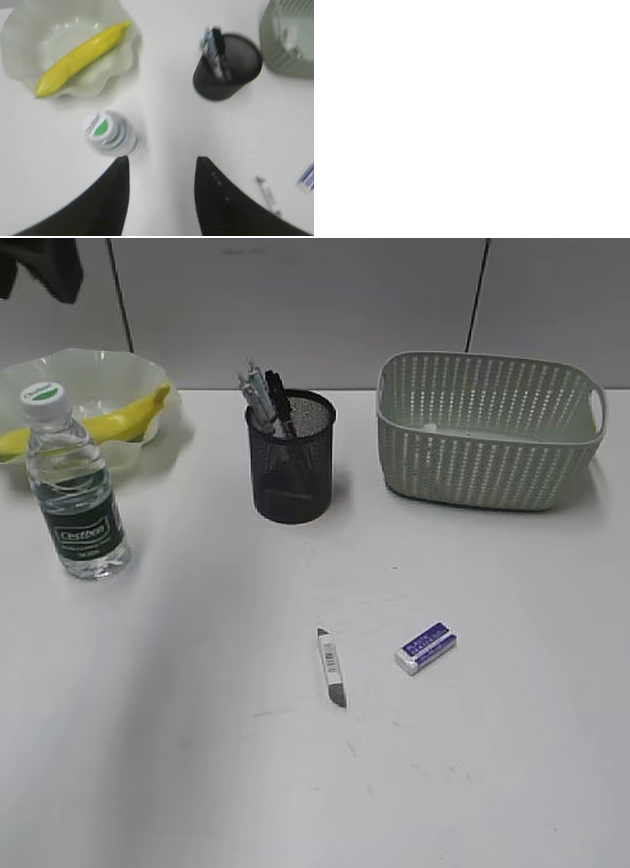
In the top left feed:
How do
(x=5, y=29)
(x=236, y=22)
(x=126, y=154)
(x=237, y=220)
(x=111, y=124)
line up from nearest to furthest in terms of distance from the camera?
(x=237, y=220), (x=111, y=124), (x=126, y=154), (x=5, y=29), (x=236, y=22)

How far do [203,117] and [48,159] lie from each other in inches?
10.47

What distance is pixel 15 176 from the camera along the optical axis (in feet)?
1.289

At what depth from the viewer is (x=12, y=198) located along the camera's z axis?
38.7 centimetres

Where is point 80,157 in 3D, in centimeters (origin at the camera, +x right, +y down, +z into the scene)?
(-12.5, 8.0, 39.8)

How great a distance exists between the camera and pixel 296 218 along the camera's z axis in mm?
378

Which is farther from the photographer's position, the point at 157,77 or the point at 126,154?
the point at 157,77

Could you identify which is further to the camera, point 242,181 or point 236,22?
point 236,22

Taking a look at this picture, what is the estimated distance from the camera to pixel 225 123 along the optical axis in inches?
16.08

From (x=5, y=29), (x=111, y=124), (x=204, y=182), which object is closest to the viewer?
(x=204, y=182)

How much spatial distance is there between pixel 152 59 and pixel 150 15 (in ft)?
0.286

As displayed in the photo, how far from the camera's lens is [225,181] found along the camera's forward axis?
92 mm

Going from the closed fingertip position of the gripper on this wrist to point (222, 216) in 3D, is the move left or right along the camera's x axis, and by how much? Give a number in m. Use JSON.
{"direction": "right", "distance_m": 0.017}

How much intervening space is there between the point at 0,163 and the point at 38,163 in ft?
0.205

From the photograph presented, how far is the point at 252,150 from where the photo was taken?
0.399 meters

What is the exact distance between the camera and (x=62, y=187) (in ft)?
1.277

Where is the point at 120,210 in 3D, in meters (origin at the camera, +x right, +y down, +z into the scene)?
(-0.015, 0.041, 0.099)

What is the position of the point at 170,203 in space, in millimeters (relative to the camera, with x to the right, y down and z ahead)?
(21, 149, 384)

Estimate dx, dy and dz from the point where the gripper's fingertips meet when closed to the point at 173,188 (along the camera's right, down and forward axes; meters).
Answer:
(0.024, 0.091, 0.268)

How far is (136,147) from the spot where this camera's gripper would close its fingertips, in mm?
247

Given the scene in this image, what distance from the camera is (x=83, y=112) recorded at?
0.413 metres

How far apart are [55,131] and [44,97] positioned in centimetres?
6.8

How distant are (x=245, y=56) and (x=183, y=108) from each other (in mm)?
128

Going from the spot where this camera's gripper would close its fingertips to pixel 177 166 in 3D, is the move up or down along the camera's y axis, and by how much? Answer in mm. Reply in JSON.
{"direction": "down", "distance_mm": 58}

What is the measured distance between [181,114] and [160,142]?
6.0 centimetres

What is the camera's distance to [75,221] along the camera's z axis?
0.067 meters

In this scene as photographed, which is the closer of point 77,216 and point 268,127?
point 77,216
